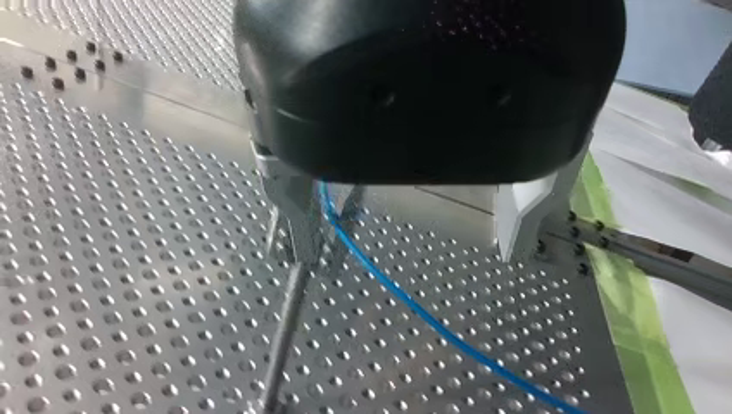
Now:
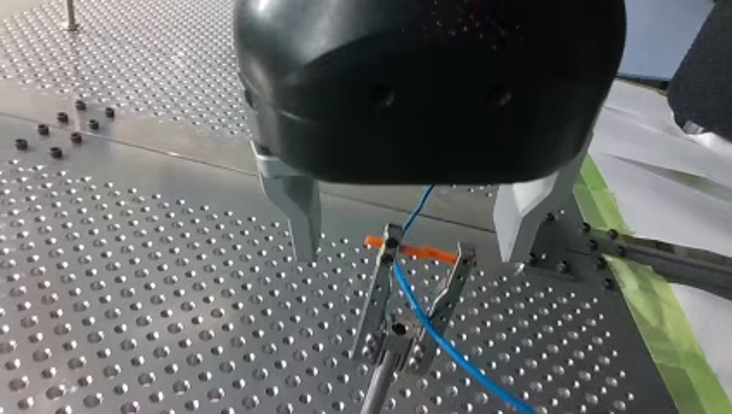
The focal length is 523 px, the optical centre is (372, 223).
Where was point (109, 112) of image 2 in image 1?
[118, 57]
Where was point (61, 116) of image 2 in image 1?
[70, 54]
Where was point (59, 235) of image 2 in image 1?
[45, 153]
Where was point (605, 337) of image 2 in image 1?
[567, 315]
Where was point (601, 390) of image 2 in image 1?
[551, 361]
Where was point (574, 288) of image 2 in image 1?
[545, 268]
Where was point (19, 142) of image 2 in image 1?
[25, 70]
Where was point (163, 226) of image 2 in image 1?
[145, 159]
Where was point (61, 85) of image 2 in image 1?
[76, 27]
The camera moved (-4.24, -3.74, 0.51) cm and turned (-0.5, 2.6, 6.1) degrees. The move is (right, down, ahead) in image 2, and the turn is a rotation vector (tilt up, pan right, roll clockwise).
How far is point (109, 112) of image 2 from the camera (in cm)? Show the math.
Match in image 1: (118, 57)
Lens distortion: small
With the camera's turn undone = (118, 57) rotated by (0.5, -2.6, -6.1) degrees = (70, 78)
Disparity in x = 70 − 109 = -39 px
Pixels from centre = 70 − 372 = -302 px
Depth = (focal length × move right − pixels from centre × move ahead) ÷ disparity = (523 × (-4.24) − (-302) × 0.51) ÷ (-39) = (-2217.52 − (-154.02)) ÷ (-39) = -2063.5 ÷ (-39) = 52.9 cm
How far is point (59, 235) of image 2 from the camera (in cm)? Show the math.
Match in image 1: (45, 153)
Lens distortion: small
With the camera's turn undone = (45, 153) rotated by (0.5, -2.6, -6.1) degrees = (5, 184)
Disparity in x = 5 − 59 = -54 px
Pixels from centre = 5 − 372 = -367 px
Depth = (focal length × move right − pixels from centre × move ahead) ÷ disparity = (523 × (-4.24) − (-367) × 0.51) ÷ (-54) = (-2217.52 − (-187.17)) ÷ (-54) = -2030.35 ÷ (-54) = 37.6 cm
